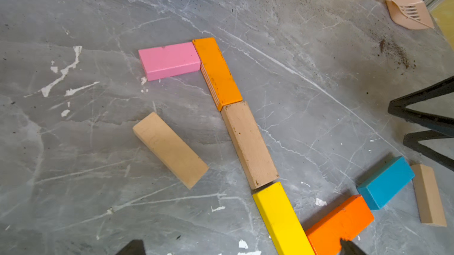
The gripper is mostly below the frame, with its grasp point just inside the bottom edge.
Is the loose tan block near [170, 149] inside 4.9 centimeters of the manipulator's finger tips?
Nope.
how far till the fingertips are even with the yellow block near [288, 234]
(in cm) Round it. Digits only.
7
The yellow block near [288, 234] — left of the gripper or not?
Nope.
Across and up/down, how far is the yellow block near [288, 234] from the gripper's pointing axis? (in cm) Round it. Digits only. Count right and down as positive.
(5, 7)
